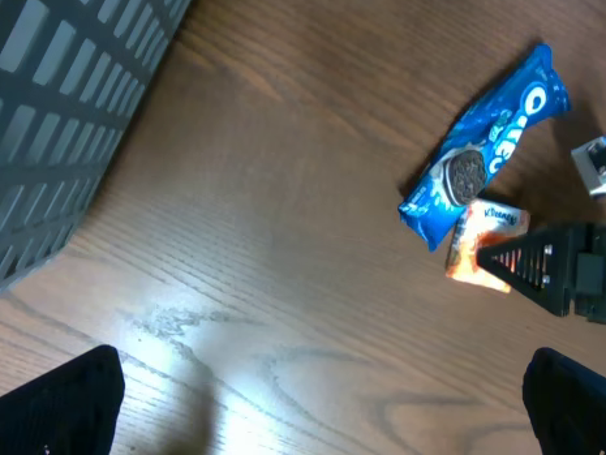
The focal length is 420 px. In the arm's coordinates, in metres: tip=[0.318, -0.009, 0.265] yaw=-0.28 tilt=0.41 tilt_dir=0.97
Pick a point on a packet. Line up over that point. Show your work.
Packet: at (528, 101)
Spot straight below the gripper: (276, 239)
Error right in the image ≈ 0.199 m
Error up in the image ≈ 0.115 m
Image right, in the arm's axes = (cos(yaw), sin(yaw)) = (cos(-0.28), sin(-0.28)) = (0.961, -0.276)
Image up, in the arm's axes = (-sin(yaw), cos(yaw)) = (0.276, 0.961)
Move = error right × image right + error up × image up = 0.199 × (0.961, -0.276) + 0.115 × (0.276, 0.961) = (0.223, 0.056) m
New position = tip + move = (0.318, -0.009) + (0.223, 0.056) = (0.541, 0.047) m
Distance to move = √(0.223² + 0.056²) = 0.230 m
Lined up before moving (within 0.02 m)? 0.230 ≥ 0.02, so no
